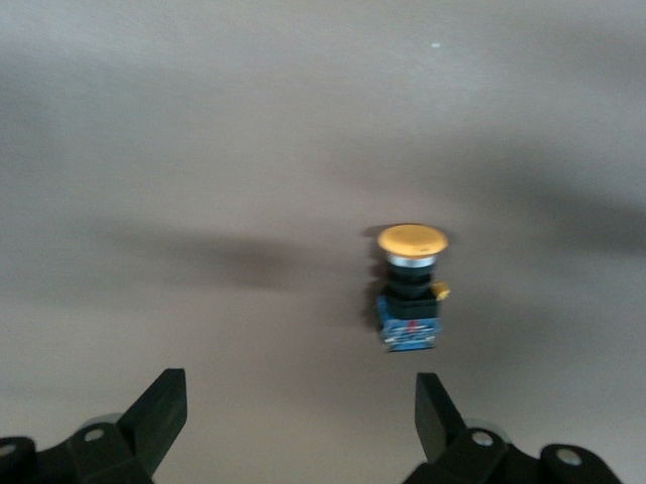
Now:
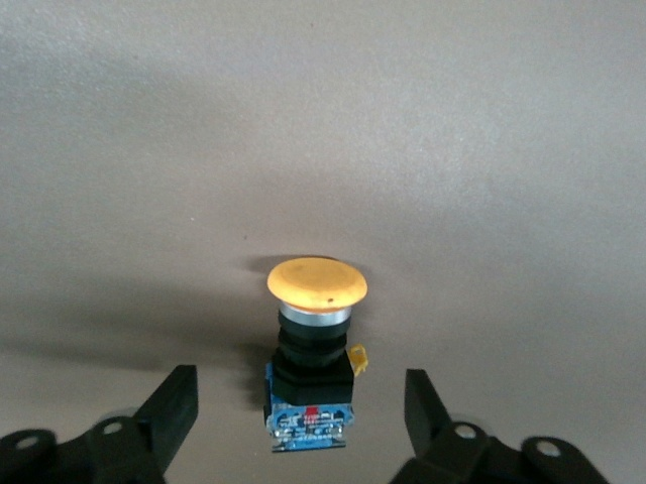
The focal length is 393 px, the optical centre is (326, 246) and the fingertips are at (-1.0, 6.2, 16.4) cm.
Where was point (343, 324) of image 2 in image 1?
[431, 266]
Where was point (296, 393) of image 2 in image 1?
[401, 312]
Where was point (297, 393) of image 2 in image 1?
[402, 312]
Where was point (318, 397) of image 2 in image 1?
[416, 314]
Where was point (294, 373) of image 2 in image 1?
[399, 299]
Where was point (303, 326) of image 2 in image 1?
[404, 267]
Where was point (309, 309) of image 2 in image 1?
[408, 256]
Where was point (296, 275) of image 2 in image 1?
[397, 237]
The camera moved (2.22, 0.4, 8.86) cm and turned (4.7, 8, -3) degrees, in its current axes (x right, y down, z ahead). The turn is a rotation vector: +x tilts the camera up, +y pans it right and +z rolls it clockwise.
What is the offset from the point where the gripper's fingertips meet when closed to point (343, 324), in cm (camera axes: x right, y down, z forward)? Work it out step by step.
Same point in image 1: (431, 266)
Lens distortion: small
Corrected for the turn = (431, 266) rotated by (-4.7, -8, 3) degrees = (373, 302)
Shift in x = 373 - 343 = 30 px
Pixels from centre = 373 - 326 = 47 px
Depth = (focal length * move right - pixels from centre * move ahead) / shift = (393 * 2.22 - 47 * 8.86) / 30 = (872.46 - 416.42) / 30 = 456.04 / 30 = 15.2 cm
Right of the camera = (x - centre x) * depth / focal length = (343 - 326) * 15.2 / 393 = 0.7 cm
Down from the camera = (y - centre y) * depth / focal length = (324 - 246) * 15.2 / 393 = 3.0 cm
From the fingertips = (right, down, depth) - fingertips = (0.7, 3.0, 15.2) - (-1.0, 6.2, 16.4) = (1.7, -3.2, -1.2) cm
Would the fingertips close on that exact spot? no
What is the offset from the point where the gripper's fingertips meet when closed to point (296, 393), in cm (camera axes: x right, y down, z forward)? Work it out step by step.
Same point in image 1: (401, 312)
Lens distortion: small
Corrected for the turn = (401, 312) rotated by (-4.7, -8, 3) degrees = (342, 347)
Shift in x = 342 - 296 = 46 px
Pixels from centre = 342 - 326 = 16 px
Depth = (focal length * move right - pixels from centre * move ahead) / shift = (393 * 2.22 - 16 * 8.86) / 46 = (872.46 - 141.76) / 46 = 730.7 / 46 = 15.9 cm
Right of the camera = (x - centre x) * depth / focal length = (296 - 326) * 15.9 / 393 = -1.2 cm
Down from the camera = (y - centre y) * depth / focal length = (393 - 246) * 15.9 / 393 = 5.9 cm
From the fingertips = (right, down, depth) - fingertips = (-1.2, 5.9, 15.9) - (-1.0, 6.2, 16.4) = (-0.2, -0.3, -0.5) cm
Would the fingertips close on that exact spot? yes
